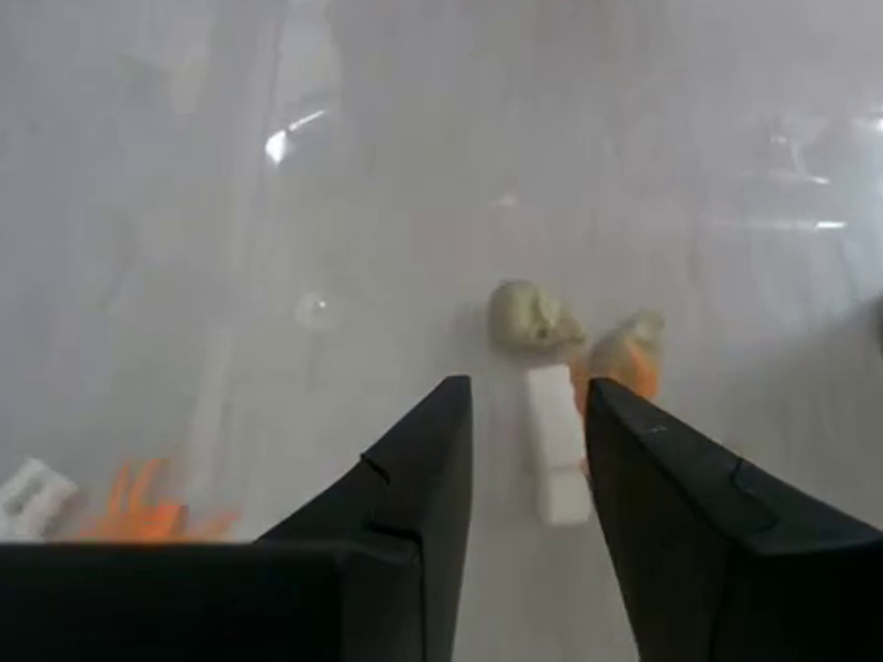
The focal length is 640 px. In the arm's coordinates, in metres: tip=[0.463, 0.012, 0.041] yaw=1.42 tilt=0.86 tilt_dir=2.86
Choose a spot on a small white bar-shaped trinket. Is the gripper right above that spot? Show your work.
Small white bar-shaped trinket: pixel (551, 443)
Spot straight below the gripper: (503, 472)
Error right in the image ≈ 0.010 m
Error up in the image ≈ 0.007 m
Image right, in the arm's axes = (cos(yaw), sin(yaw)) = (cos(1.42), sin(1.42)) = (0.150, 0.989)
Image up, in the arm's axes = (-sin(yaw), cos(yaw)) = (-0.989, 0.150)
Move = error right × image right + error up × image up = 0.010 × (0.150, 0.989) + 0.007 × (-0.989, 0.150) = (-0.005, 0.011) m
New position = tip + move = (0.463, 0.012) + (-0.005, 0.011) = (0.458, 0.023) m
Distance to move = √((-0.005)² + 0.011²) = 0.012 m
Lined up (within 0.02 m)? 0.012 < 0.02, so yes
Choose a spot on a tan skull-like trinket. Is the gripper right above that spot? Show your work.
Tan skull-like trinket: pixel (531, 314)
Spot straight below the gripper: (503, 472)
Error right in the image ≈ 0.006 m
Error up in the image ≈ 0.039 m
Image right, in the arm's axes = (cos(yaw), sin(yaw)) = (cos(1.42), sin(1.42)) = (0.150, 0.989)
Image up, in the arm's axes = (-sin(yaw), cos(yaw)) = (-0.989, 0.150)
Move = error right × image right + error up × image up = 0.006 × (0.150, 0.989) + 0.039 × (-0.989, 0.150) = (-0.038, 0.012) m
New position = tip + move = (0.463, 0.012) + (-0.038, 0.012) = (0.425, 0.024) m
Distance to move = √((-0.038)² + 0.012²) = 0.040 m
Lined up (within 0.02 m)? 0.040 ≥ 0.02, so no
